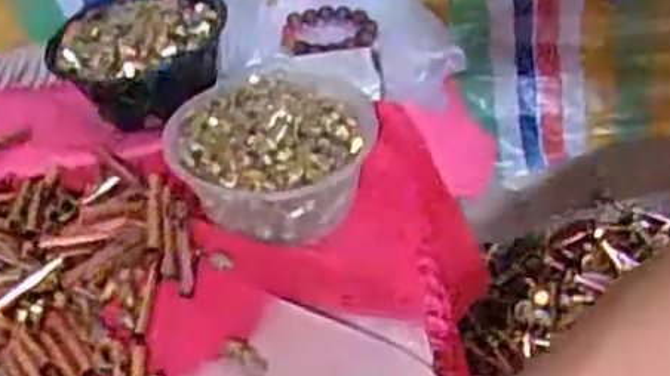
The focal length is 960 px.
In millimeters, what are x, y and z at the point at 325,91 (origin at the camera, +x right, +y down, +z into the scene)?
(-7, -83, 830)

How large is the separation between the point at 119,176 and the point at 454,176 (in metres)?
0.468

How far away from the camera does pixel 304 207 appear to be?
731mm

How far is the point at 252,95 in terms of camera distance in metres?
0.791

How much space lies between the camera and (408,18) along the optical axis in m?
0.968

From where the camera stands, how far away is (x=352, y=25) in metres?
0.973

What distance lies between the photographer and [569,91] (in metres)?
1.116

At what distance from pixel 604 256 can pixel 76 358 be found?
27.62 inches

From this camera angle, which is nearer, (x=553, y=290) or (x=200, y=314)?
(x=200, y=314)

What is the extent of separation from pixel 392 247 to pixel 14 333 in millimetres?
281

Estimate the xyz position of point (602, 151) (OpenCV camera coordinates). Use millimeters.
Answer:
(331, -45, 1167)

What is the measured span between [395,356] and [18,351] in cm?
26.0

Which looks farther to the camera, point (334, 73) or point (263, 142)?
point (334, 73)

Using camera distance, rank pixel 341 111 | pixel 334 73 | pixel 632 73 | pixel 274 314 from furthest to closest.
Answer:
1. pixel 632 73
2. pixel 334 73
3. pixel 341 111
4. pixel 274 314

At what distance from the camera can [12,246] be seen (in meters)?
0.753

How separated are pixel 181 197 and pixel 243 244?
0.273 ft

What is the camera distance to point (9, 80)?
96.2 centimetres

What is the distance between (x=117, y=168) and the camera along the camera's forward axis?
852 mm

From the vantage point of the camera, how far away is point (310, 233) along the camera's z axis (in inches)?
29.78

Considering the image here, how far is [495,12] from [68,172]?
19.43 inches

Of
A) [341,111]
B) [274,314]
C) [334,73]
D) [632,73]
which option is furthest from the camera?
[632,73]

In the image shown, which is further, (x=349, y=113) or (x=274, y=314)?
(x=349, y=113)

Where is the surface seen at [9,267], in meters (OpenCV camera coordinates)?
(-0.239, 0.058, 0.746)
